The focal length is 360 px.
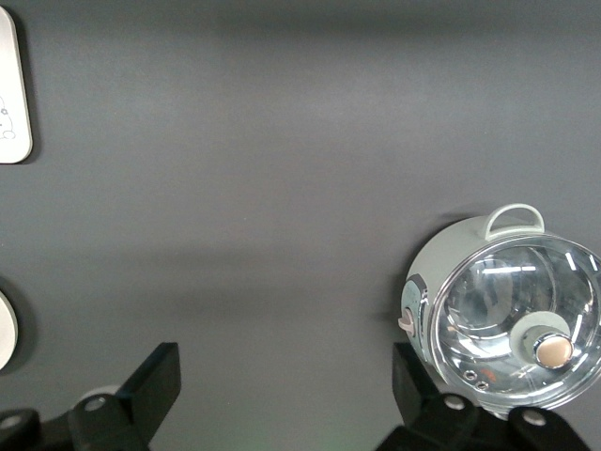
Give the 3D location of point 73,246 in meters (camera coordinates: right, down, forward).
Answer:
(-0.366, 0.031, 0.576)

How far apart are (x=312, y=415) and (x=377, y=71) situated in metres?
0.573

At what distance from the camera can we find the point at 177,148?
544 millimetres

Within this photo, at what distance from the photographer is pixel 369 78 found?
0.522m

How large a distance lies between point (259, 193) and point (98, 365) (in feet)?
1.349

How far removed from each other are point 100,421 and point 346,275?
0.498m

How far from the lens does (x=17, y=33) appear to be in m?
0.513

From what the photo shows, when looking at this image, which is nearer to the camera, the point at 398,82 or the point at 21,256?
the point at 398,82

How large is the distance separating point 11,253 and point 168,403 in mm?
606

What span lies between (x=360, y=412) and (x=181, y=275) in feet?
1.269

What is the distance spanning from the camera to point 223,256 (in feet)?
1.892

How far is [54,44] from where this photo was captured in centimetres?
51.6

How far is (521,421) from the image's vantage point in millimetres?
96

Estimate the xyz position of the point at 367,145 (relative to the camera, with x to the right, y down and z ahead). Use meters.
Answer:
(0.096, -0.122, 0.540)

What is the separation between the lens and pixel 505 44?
1.677ft

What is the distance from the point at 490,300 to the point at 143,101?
60.5 cm

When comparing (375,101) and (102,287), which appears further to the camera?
(102,287)

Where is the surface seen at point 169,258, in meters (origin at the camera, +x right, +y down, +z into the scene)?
(-0.213, 0.051, 0.579)

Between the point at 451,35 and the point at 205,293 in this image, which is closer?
the point at 451,35

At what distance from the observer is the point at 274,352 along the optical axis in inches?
24.03

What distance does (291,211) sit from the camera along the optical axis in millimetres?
562
